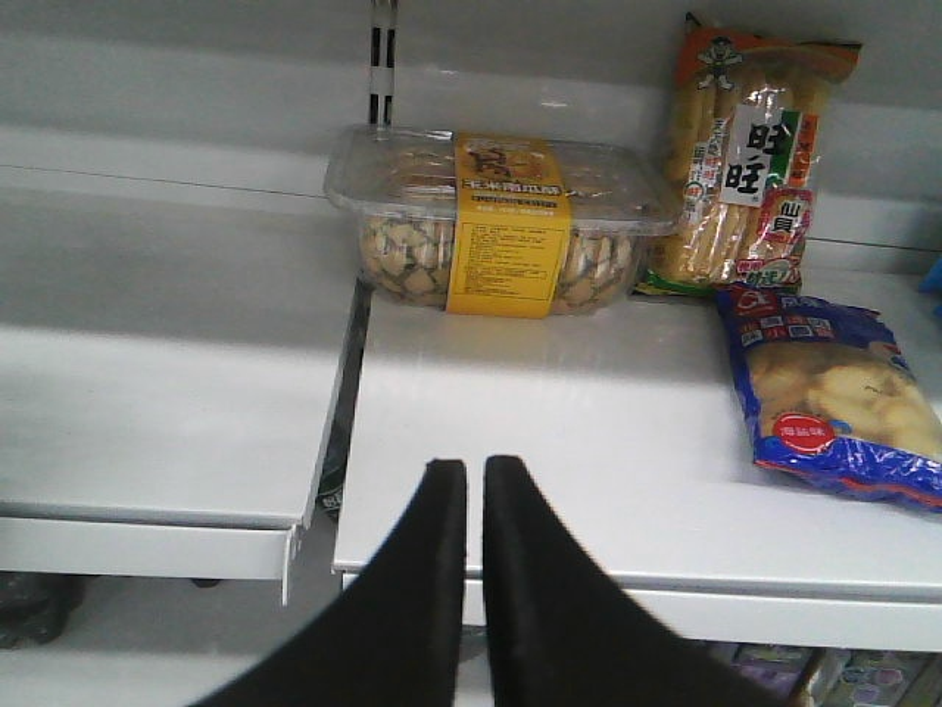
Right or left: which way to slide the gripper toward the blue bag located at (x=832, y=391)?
right
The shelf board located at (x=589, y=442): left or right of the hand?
right
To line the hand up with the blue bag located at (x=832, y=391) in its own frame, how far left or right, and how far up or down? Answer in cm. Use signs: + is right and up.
21.8, -11.6
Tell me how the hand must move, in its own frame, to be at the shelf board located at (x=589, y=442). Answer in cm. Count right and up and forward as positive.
7.2, -13.8, 26.8
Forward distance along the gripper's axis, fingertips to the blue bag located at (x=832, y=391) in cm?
29.1
